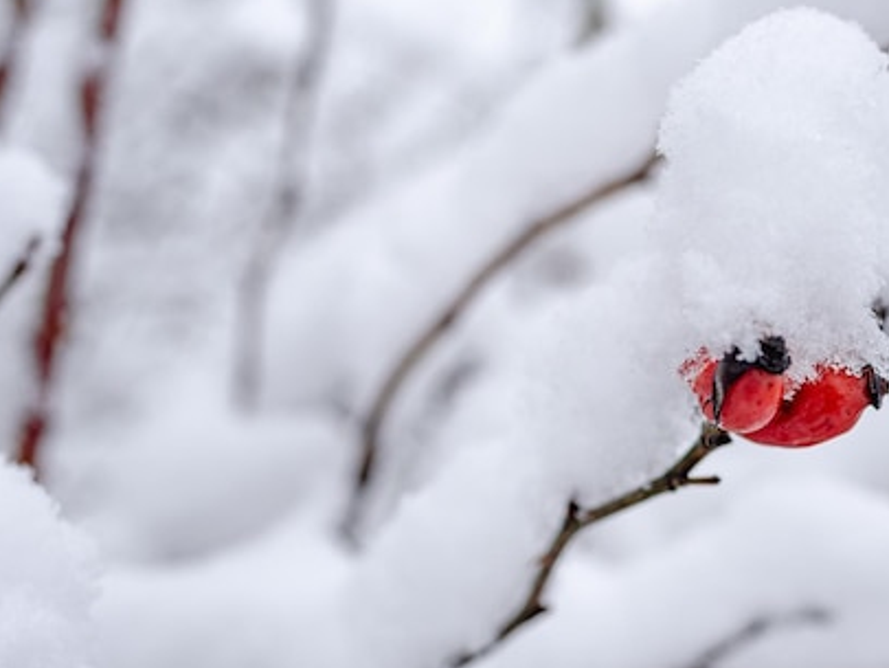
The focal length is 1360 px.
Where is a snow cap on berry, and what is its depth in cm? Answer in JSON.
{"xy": [793, 194], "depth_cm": 13.6}
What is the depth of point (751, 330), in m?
0.13
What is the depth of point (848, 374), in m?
0.14
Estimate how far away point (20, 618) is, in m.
0.14
